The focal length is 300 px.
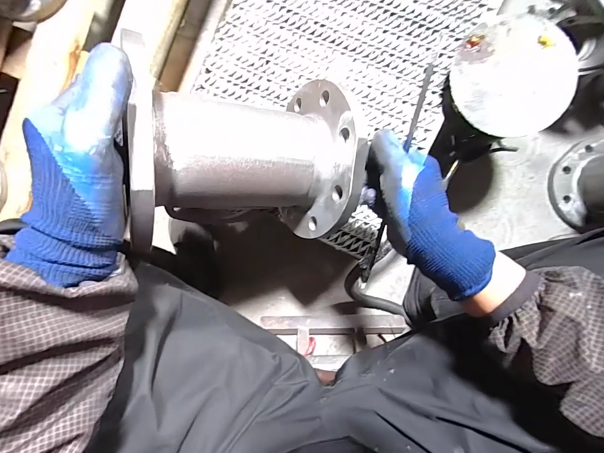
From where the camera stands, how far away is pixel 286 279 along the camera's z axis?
2.499ft

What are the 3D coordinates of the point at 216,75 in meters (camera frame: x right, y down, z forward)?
(-0.139, -0.243, 0.481)

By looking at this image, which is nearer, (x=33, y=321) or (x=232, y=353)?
(x=33, y=321)

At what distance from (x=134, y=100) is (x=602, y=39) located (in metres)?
0.773

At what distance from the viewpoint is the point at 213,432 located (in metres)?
0.287

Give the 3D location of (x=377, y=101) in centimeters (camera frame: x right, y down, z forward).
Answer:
(11.8, -19.7, 47.3)

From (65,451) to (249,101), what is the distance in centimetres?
46.1

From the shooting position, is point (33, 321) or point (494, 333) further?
point (494, 333)

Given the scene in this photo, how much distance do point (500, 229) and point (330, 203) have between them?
1.698 feet

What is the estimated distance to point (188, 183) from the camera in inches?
10.67

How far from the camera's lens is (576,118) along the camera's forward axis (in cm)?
63.8

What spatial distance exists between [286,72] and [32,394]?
48.4cm

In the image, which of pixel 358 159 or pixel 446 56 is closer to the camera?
pixel 358 159

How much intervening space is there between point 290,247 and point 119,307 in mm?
546

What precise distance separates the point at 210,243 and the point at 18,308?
0.478m

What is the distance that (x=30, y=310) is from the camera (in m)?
0.173

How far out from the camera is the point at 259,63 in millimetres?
482

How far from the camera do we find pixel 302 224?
397mm

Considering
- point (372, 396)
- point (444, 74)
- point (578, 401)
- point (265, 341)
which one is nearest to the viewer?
point (578, 401)

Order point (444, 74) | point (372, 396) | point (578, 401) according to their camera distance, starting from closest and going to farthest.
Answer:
point (578, 401)
point (372, 396)
point (444, 74)

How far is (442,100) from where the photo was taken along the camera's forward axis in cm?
46.2

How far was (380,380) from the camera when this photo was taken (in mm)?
370

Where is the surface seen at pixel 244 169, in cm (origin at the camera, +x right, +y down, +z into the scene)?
(-5.6, -5.6, 28.7)
